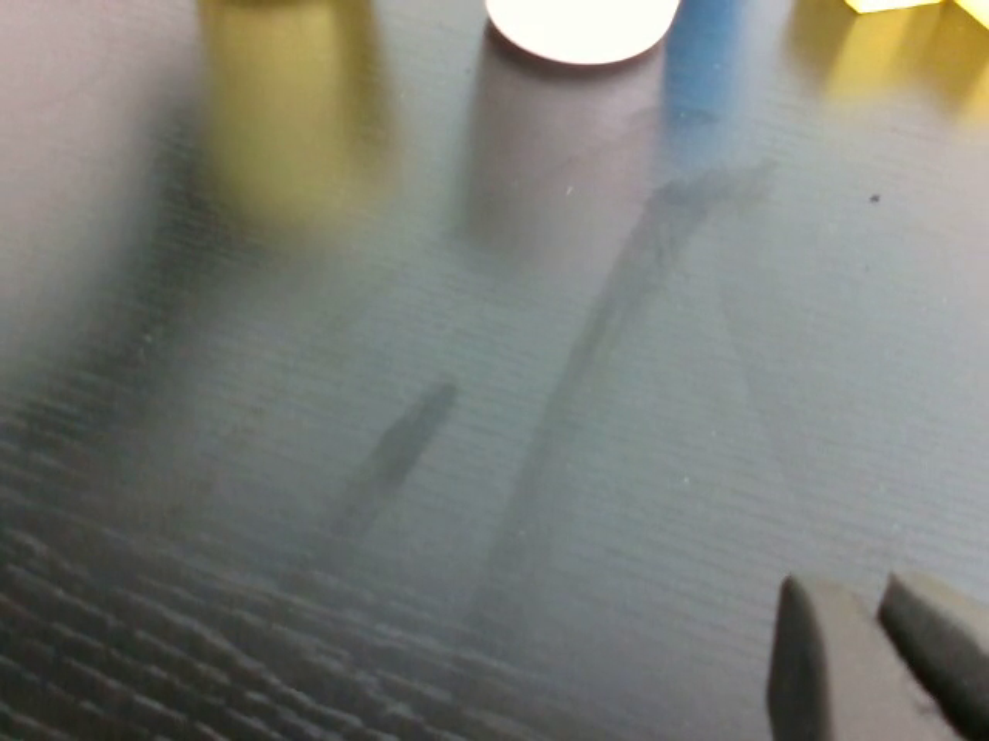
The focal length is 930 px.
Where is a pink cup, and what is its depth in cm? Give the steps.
Pixel: (583, 28)
Edge pixels: (499, 33), (665, 33)
Size in the image = 665 - 499 = 166 px
Real size ~ 5.1 cm
Distance = focal length * real size / size in the image = 930 * 5.1 / 166 = 28.6 cm
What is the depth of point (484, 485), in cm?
19.8
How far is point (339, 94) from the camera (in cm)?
27.1
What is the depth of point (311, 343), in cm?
21.7
